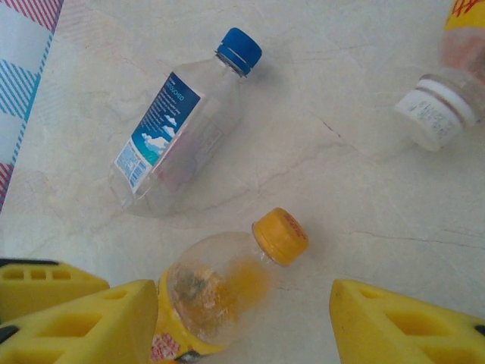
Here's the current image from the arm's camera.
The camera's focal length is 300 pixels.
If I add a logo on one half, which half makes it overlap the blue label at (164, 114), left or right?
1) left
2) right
1
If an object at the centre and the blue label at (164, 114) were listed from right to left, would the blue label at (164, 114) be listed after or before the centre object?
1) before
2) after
2
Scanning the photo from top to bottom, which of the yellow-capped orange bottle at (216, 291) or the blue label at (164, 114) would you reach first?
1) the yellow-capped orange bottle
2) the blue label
2
